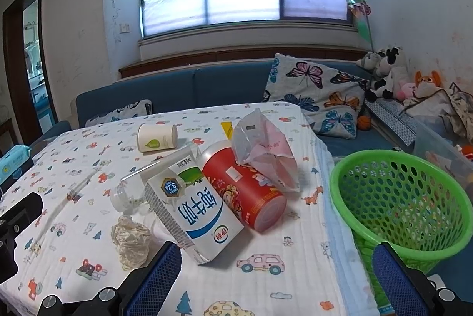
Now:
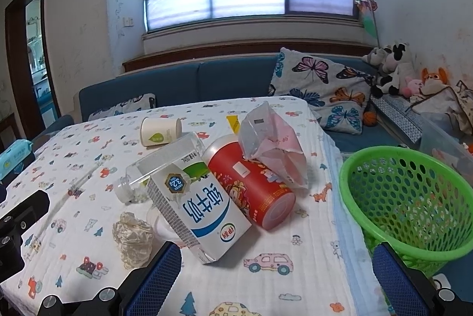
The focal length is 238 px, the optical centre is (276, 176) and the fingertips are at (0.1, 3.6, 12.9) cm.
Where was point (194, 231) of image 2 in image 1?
[189, 233]
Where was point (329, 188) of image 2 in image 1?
[320, 191]
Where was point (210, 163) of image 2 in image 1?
[204, 168]
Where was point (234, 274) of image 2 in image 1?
[227, 274]
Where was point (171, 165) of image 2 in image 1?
[167, 170]
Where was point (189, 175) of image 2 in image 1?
[183, 179]
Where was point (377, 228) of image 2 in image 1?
[367, 229]
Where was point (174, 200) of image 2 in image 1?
[170, 203]
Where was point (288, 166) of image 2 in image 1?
[280, 170]
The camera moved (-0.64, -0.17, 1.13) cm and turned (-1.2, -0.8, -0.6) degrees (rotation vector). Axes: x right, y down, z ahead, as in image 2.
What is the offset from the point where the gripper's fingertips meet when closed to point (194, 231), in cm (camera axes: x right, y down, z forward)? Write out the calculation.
Match in image 1: (189, 233)
Lens distortion: small
Without the rotation = (189, 233) rotated by (1.2, 0.8, 0.6) degrees = (193, 227)
Shift in y = 227 - 231 = -4 px, too small to triangulate
Depth ≈ 21.7 cm
Right of the camera ≈ -7.9 cm
Down from the camera ≈ 5.3 cm
Offset = (right, down, depth) - fingertips = (-7.9, 5.3, 21.7) - (0.1, 3.6, 12.9) = (-8.0, 1.7, 8.8) cm
Is that point where the fingertips would close? no
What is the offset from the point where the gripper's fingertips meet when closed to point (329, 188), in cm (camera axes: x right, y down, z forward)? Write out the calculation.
Match in image 1: (320, 191)
Lens distortion: small
Without the rotation = (320, 191) rotated by (1.2, 0.8, 0.6) degrees = (323, 187)
Shift in x = 323 - 329 = -6 px, too small to triangulate
Depth ≈ 35.1 cm
Right of the camera ≈ 8.0 cm
Down from the camera ≈ 1.7 cm
Offset = (right, down, depth) - fingertips = (8.0, 1.7, 35.1) - (0.1, 3.6, 12.9) = (7.9, -1.9, 22.2) cm
Is that point where the fingertips would close? no
